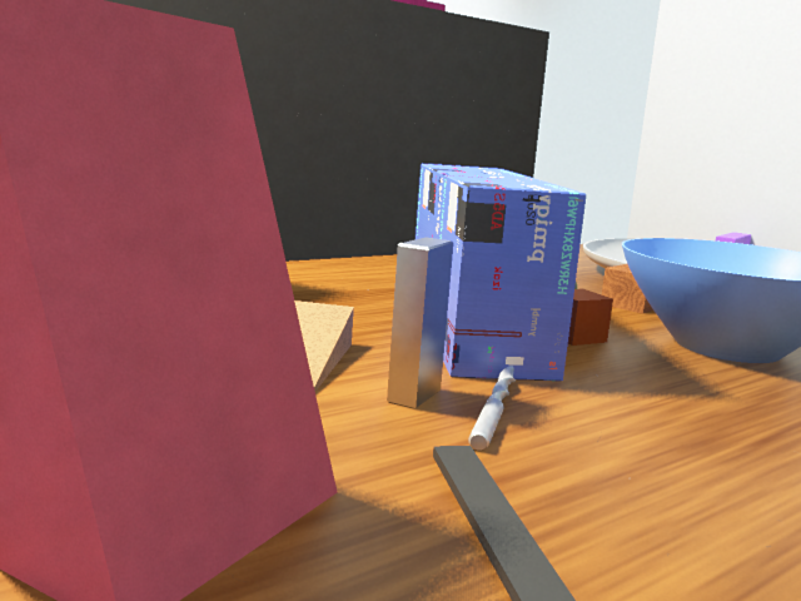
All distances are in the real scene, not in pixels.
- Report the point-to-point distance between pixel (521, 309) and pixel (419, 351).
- about 72 mm
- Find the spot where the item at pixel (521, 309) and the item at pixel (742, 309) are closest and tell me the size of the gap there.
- about 59 mm
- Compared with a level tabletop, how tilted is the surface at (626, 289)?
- about 90°
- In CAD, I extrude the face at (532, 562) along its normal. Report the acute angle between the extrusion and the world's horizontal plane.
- about 90°
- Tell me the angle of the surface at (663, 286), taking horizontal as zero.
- about 58°
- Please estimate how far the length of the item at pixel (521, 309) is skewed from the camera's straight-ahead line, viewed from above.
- about 6°
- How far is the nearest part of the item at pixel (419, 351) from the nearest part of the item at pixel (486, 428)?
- about 24 mm
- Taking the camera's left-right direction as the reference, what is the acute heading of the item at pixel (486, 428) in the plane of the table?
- about 74°
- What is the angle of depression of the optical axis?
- about 13°
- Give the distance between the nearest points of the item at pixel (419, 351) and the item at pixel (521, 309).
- about 22 mm
